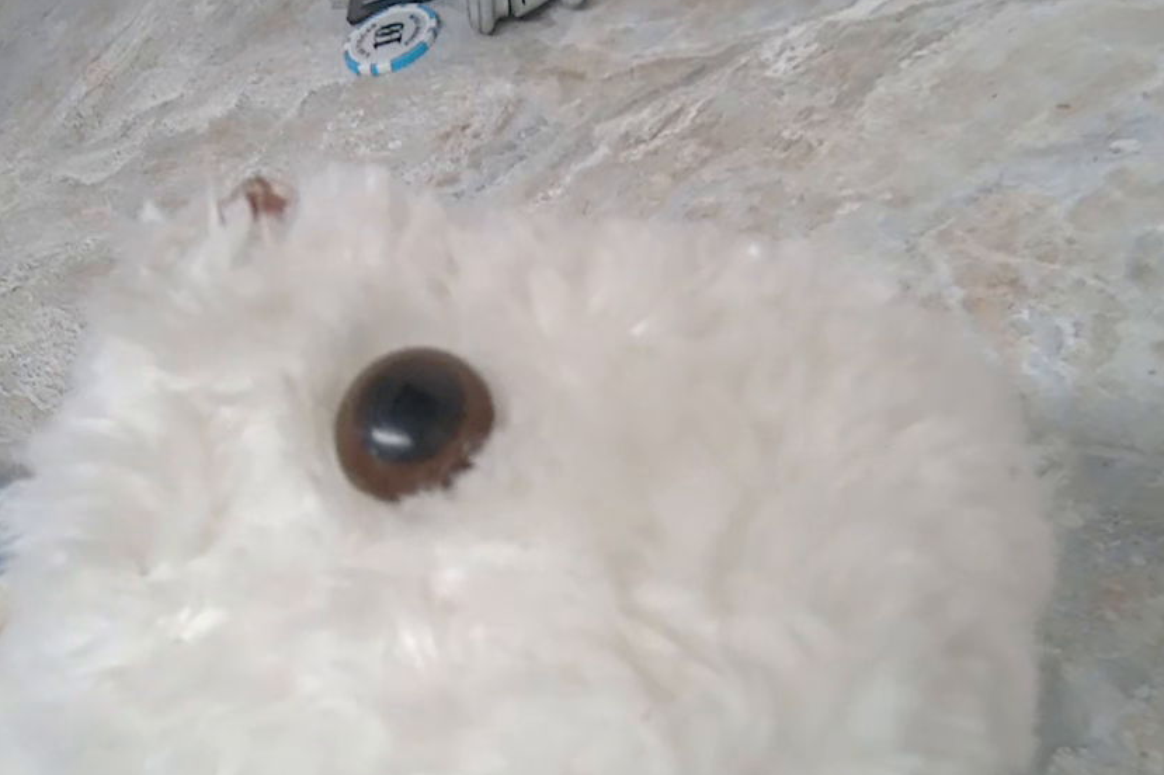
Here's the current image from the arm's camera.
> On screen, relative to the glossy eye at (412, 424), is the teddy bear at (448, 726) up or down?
down
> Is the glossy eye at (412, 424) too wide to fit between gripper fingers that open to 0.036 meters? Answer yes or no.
no
